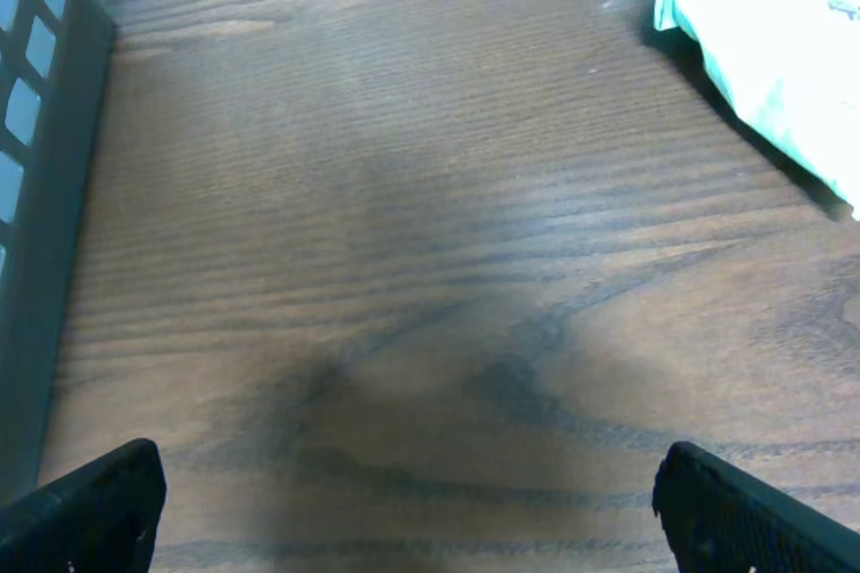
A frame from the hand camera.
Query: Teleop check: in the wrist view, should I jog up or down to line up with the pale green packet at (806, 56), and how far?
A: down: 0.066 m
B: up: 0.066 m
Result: B
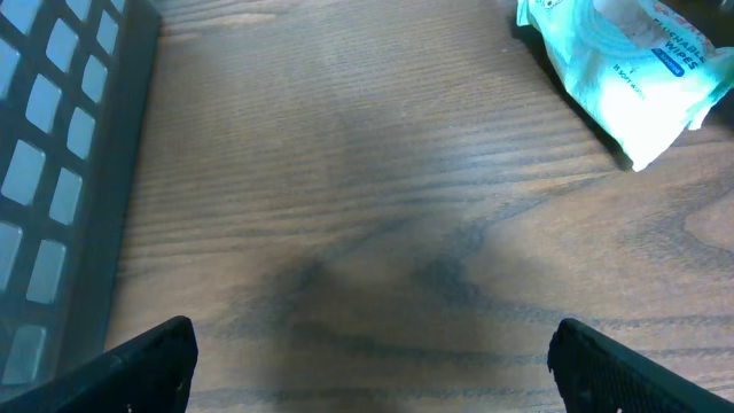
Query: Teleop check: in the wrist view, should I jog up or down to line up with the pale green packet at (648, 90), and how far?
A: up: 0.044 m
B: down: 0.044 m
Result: A
